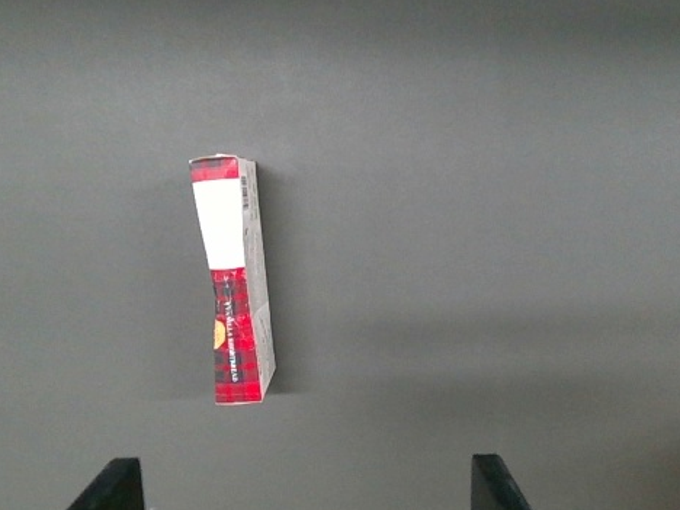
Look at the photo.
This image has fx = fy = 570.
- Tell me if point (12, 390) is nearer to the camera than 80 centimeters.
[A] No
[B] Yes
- B
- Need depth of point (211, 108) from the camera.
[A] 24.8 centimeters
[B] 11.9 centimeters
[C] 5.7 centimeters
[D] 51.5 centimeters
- D
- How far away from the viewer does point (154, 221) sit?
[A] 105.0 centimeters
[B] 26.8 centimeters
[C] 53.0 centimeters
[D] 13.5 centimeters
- C
